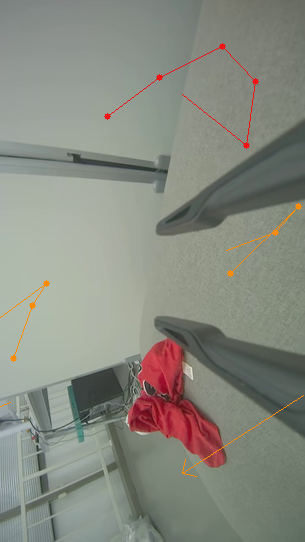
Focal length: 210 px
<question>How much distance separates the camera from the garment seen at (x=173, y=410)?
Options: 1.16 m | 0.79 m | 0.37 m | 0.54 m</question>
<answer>0.37 m</answer>
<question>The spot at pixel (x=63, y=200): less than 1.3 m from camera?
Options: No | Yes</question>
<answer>Yes</answer>
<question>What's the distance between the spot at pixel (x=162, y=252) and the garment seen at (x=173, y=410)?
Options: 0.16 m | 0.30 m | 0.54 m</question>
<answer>0.30 m</answer>
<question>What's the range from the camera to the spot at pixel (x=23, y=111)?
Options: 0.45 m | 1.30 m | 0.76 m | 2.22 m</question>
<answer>0.45 m</answer>
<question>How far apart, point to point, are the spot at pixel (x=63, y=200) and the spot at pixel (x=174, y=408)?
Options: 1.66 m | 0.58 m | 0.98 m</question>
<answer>0.58 m</answer>
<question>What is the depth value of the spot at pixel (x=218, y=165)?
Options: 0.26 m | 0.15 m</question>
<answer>0.26 m</answer>
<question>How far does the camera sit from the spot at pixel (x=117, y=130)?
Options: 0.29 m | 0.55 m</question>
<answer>0.55 m</answer>
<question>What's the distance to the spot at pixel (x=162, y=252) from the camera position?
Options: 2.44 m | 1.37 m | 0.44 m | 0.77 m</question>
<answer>0.44 m</answer>
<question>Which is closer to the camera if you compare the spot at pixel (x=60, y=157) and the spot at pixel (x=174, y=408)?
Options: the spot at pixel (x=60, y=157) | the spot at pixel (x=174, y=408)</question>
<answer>the spot at pixel (x=174, y=408)</answer>
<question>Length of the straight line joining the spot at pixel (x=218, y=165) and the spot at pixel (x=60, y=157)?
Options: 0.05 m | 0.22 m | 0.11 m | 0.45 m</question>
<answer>0.45 m</answer>
